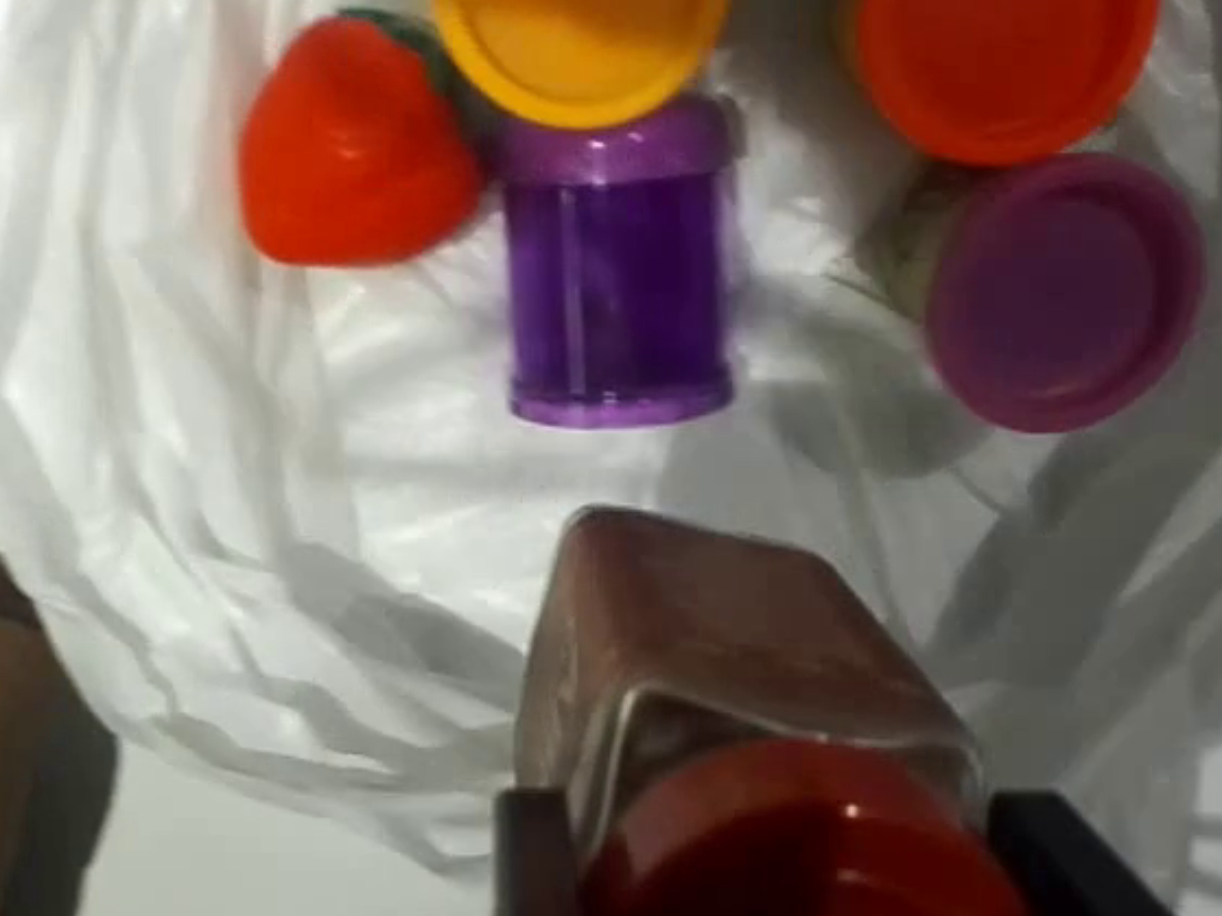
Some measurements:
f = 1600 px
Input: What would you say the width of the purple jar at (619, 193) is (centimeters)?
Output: 4.2
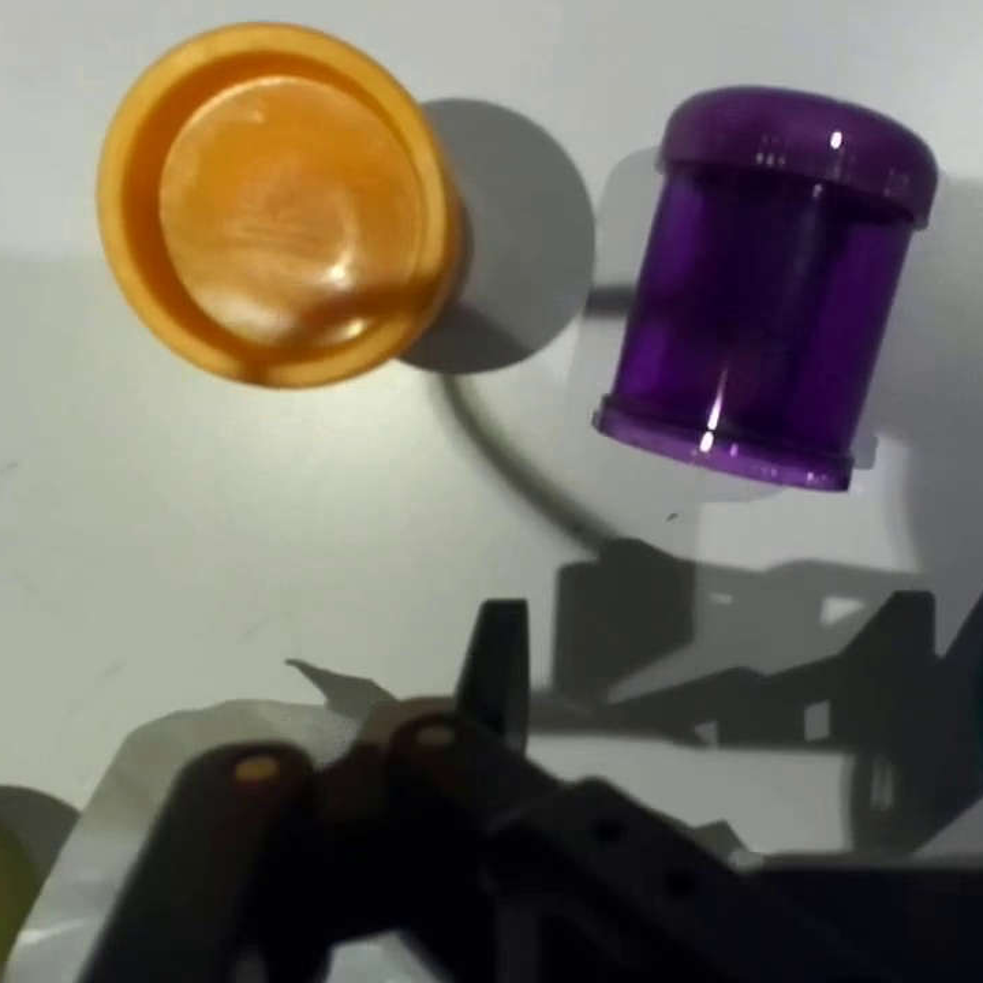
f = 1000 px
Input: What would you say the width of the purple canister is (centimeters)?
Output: 4.0
